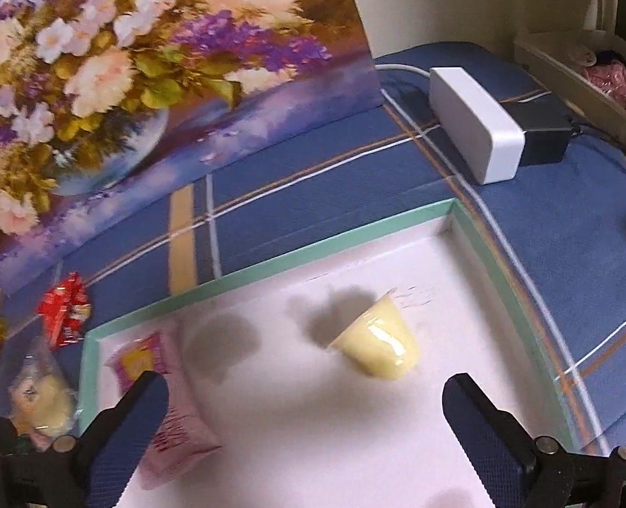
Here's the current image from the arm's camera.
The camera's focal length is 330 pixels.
Can you tell how much farther the camera is from pixel (157, 187) than from pixel (332, 241) in cm? Answer in JSON.
=> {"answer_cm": 11.5}
how far away is pixel (225, 315) from the camera in this shot
In cm, please. Answer in JSON.
=> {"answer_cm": 22.2}
What is the range offset of pixel (89, 105) behind pixel (235, 365) in cm? Answer in JSON.
=> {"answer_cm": 3.6}
the depth at pixel (313, 279) in cm? Answer in JSON.
=> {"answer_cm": 21.9}
How far does pixel (564, 242) lie from the point of view of this shot in cm? Answer in JSON.
=> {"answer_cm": 18.3}
Can you measure pixel (157, 187) to pixel (89, 105) in cm? Answer in JSON.
=> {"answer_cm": 11.7}
